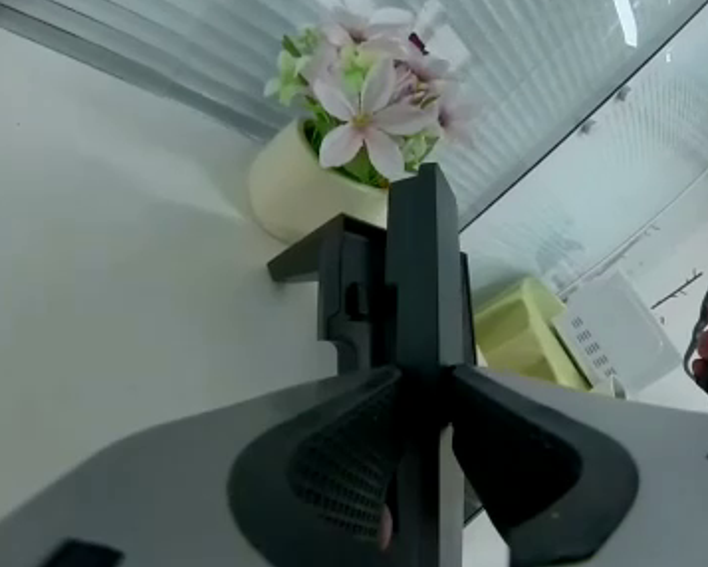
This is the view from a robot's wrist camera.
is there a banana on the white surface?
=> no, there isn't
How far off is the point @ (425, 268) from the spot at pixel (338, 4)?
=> 16.2 centimeters
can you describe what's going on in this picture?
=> a gripper with dark, textured pads is closed around a black object on a white surface. behind it there's a pot of pale pink flowers by a ribbed, see-through panel. off to the right there's a yellow-green container and a white item with small slots in it.
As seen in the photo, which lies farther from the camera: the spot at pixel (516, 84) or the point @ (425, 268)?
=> the spot at pixel (516, 84)
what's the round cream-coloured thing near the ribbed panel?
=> it's a flower pot.
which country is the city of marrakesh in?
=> morocco
